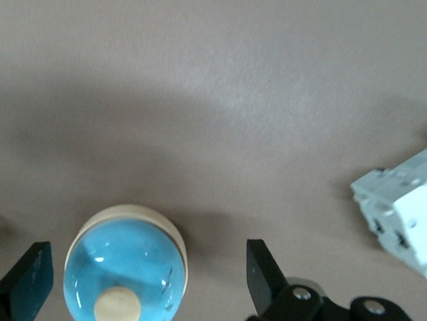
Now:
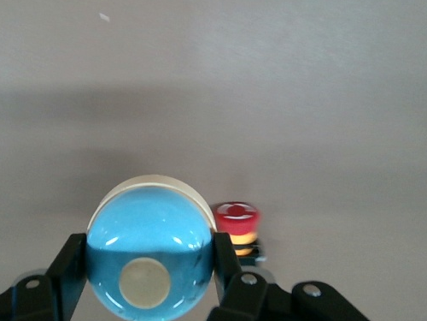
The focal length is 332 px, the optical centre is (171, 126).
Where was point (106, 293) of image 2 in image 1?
moved
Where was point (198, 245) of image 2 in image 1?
moved
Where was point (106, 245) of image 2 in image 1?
moved
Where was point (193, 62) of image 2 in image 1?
out of view
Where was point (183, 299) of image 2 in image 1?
moved
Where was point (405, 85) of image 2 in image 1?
[269, 98]
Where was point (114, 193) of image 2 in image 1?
moved
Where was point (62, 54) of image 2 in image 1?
out of view
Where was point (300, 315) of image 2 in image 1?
on the gripper
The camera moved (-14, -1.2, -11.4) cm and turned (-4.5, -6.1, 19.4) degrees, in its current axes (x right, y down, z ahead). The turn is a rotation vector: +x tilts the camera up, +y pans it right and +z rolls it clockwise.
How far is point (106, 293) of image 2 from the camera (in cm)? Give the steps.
In image 1: it moved, so can't triangulate
Depth ≈ 13.3 cm
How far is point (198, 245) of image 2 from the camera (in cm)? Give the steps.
In image 1: it moved, so can't triangulate
Depth ≈ 13.4 cm
